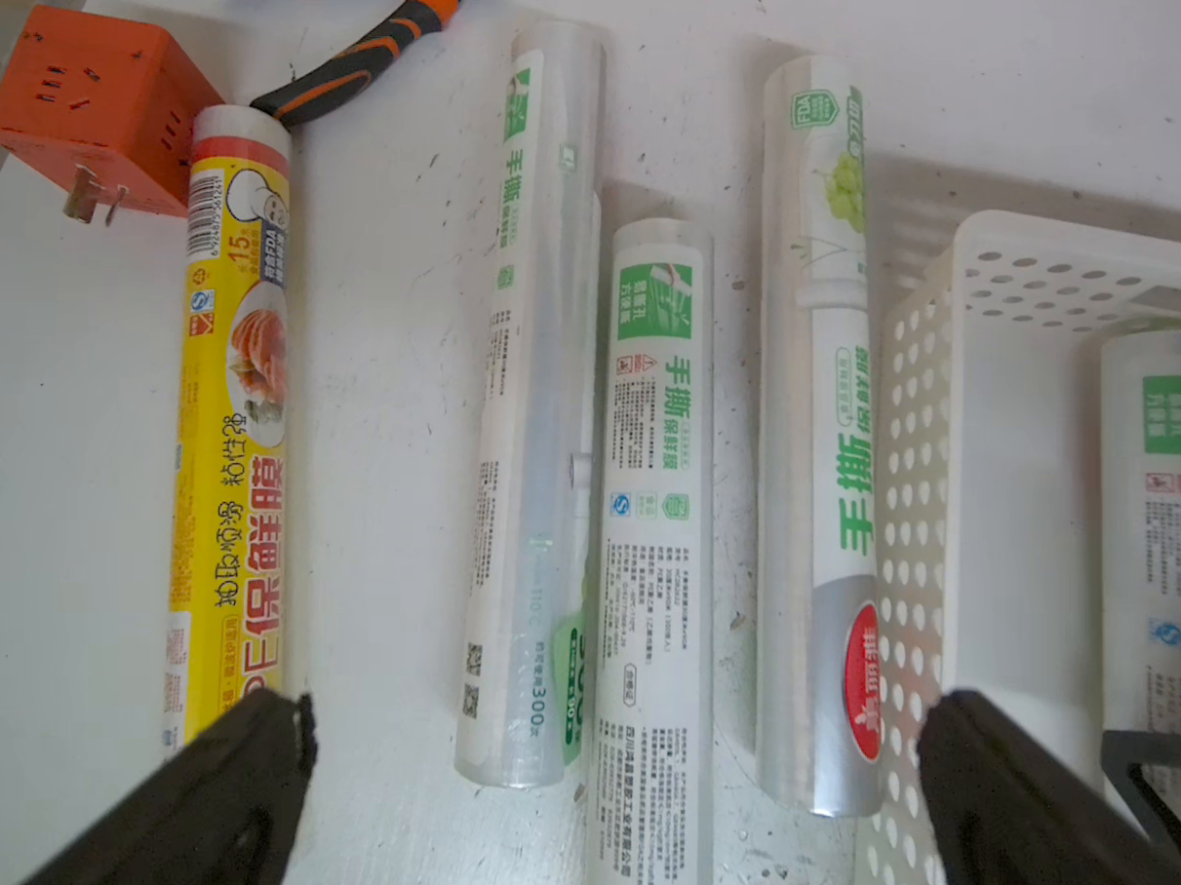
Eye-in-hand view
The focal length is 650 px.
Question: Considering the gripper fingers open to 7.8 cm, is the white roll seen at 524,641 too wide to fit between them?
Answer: No.

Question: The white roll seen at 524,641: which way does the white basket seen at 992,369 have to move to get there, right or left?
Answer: left

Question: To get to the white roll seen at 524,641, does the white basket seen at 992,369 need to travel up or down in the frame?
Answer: down

